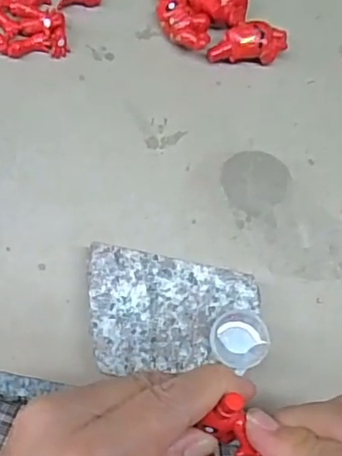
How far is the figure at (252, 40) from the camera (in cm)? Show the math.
Opposite edges: (210, 47), (284, 50)
Real size ≈ 3.9 cm
Size in pixels = √((284 − 210)² + (50 − 47)²) = 74 px
Focal length ≈ 550 px
Depth = focal length × real size ÷ size in pixels = 550 × 3.9 ÷ 74 = 29.0 cm
